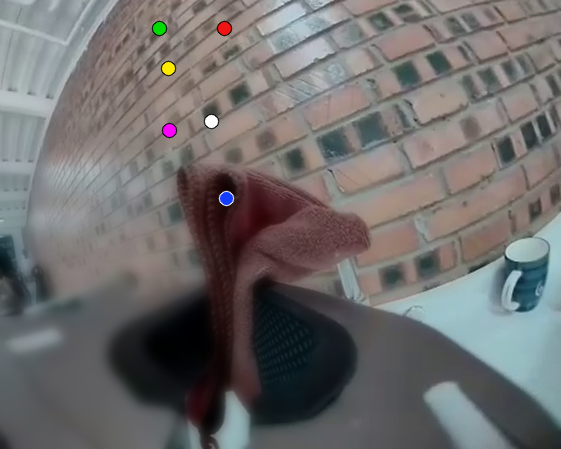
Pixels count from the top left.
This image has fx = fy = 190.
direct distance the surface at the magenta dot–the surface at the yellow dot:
7.7 inches
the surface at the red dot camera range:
11.3 inches
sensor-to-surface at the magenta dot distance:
15.1 inches
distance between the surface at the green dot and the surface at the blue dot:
29.0 inches
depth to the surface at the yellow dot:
13.6 inches
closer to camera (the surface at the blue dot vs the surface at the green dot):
the surface at the blue dot
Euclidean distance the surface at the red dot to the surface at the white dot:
9.9 inches
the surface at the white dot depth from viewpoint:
13.8 inches
